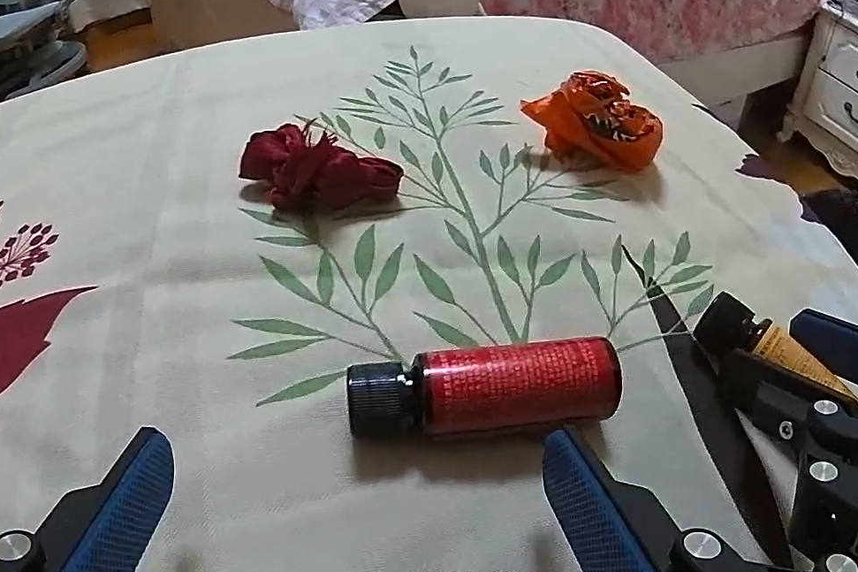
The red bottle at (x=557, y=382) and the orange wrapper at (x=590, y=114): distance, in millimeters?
138 mm
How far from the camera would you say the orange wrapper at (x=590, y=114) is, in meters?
0.210 m
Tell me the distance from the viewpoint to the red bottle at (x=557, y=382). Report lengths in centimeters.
12.7 cm
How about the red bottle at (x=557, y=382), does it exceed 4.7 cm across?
no
